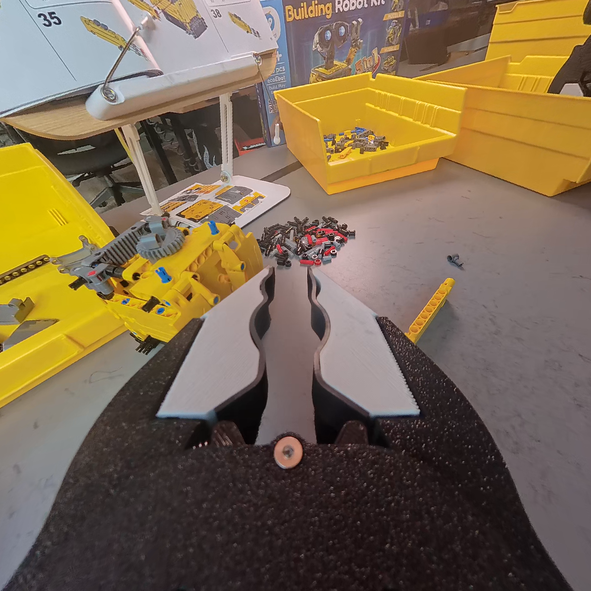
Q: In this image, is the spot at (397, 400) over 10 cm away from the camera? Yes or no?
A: No.
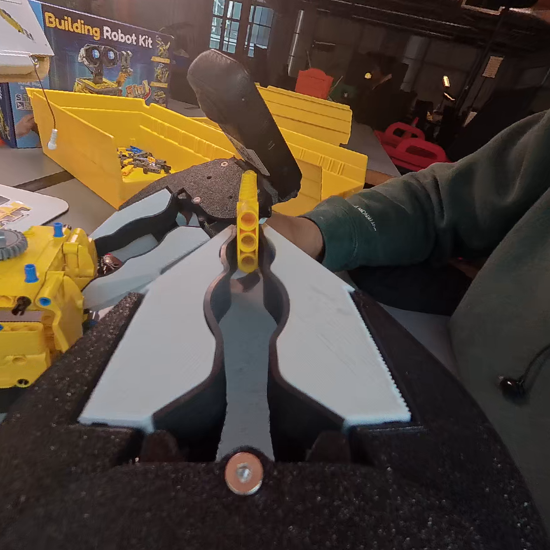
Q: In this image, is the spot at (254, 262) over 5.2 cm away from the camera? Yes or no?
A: Yes.
